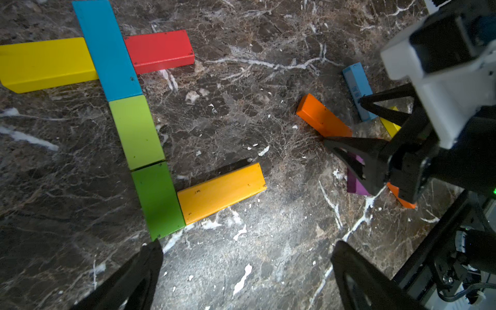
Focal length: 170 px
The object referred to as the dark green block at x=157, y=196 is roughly 59 mm long.
